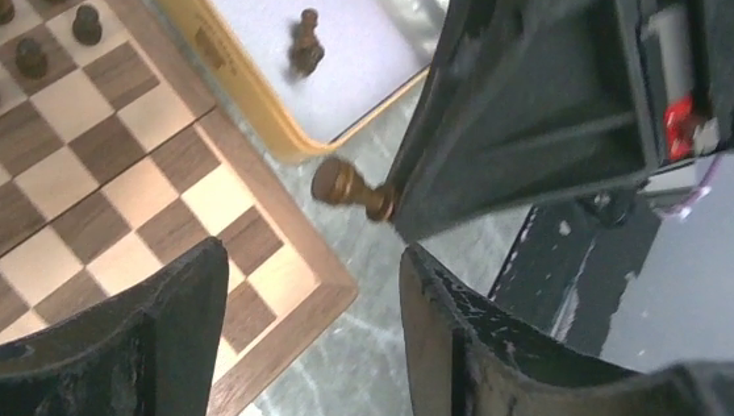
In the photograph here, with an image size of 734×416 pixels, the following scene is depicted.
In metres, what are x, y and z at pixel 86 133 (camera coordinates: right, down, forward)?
(-0.150, -0.040, 0.292)

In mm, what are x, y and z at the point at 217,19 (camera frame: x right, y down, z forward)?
(-81, -103, 300)

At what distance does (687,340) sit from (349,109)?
374 millimetres

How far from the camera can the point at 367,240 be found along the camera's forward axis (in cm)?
39.2

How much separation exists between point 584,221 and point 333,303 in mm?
246

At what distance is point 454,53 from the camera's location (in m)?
0.177

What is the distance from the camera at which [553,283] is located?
0.461m

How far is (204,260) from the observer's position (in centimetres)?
12.3

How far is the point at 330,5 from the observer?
395mm

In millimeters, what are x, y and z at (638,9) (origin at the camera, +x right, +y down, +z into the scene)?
(65, -48, 138)

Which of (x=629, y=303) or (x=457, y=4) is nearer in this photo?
(x=457, y=4)

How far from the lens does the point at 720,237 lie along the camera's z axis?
563 millimetres

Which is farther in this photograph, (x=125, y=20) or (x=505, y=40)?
(x=125, y=20)

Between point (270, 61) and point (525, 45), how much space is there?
253 millimetres

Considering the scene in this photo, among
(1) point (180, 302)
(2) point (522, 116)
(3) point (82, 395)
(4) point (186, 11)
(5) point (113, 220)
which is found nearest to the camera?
(3) point (82, 395)

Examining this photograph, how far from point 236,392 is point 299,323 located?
52 millimetres

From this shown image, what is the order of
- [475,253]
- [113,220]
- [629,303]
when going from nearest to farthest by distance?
1. [113,220]
2. [475,253]
3. [629,303]

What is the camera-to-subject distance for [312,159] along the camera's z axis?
1.248 feet

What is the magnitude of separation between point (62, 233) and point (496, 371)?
0.274 meters

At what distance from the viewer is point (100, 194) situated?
29.2 centimetres

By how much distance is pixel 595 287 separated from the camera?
47.9 centimetres

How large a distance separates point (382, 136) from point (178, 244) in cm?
16.6

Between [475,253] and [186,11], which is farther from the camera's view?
[475,253]
